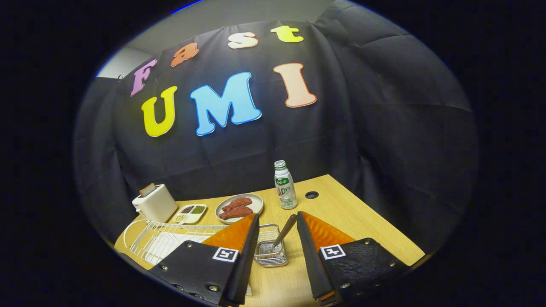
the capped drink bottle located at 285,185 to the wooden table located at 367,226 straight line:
30 cm
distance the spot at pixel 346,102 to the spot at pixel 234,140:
63 cm
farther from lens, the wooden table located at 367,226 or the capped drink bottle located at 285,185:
The capped drink bottle
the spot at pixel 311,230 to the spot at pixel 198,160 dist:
72 cm
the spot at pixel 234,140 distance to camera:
66 cm
